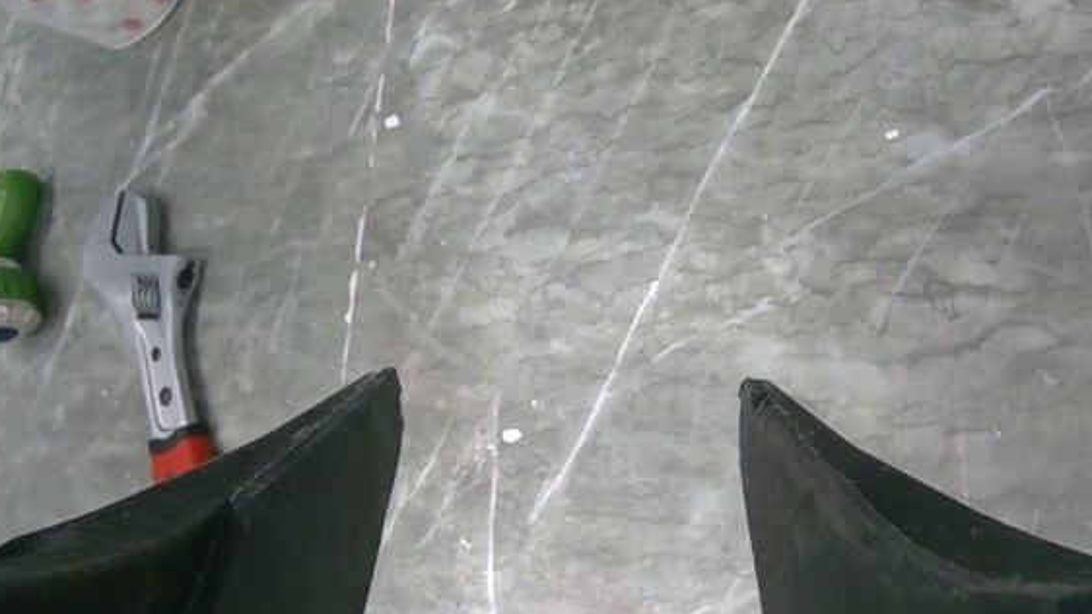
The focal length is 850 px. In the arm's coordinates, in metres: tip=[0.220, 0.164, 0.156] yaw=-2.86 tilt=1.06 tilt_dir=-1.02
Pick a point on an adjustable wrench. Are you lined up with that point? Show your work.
Adjustable wrench: at (154, 335)
Spot straight below the gripper: (776, 396)
Error right in the image ≈ -0.288 m
Error up in the image ≈ 0.028 m
Image right, in the arm's axes = (cos(yaw), sin(yaw)) = (cos(-2.86), sin(-2.86)) = (-0.961, -0.278)
Image up, in the arm's axes = (-sin(yaw), cos(yaw)) = (0.278, -0.961)
Move = error right · image right + error up · image up = -0.288 · (-0.961, -0.278) + 0.028 · (0.278, -0.961) = (0.285, 0.053) m
Goal = tip + move = (0.220, 0.164) + (0.285, 0.053) = (0.505, 0.217) m
Distance to move = √(0.285² + 0.053²) = 0.290 m
Lined up (within 0.02 m)? 0.290 ≥ 0.02, so no
